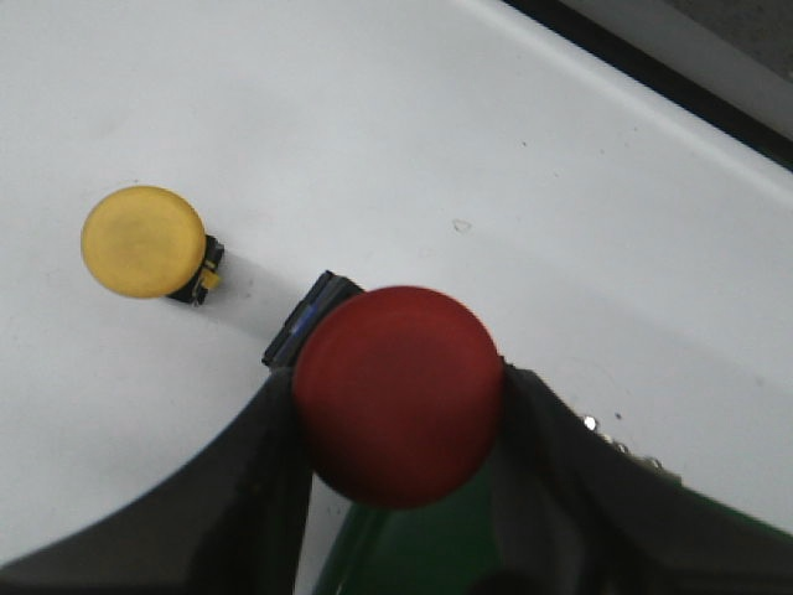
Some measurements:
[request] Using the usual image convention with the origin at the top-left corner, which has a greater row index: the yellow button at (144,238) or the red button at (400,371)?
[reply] The red button
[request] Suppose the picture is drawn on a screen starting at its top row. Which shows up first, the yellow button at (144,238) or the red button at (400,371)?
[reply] The yellow button
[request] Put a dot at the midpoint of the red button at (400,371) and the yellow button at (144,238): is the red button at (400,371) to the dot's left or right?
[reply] Right
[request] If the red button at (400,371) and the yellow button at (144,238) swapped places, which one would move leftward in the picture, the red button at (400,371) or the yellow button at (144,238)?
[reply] The red button
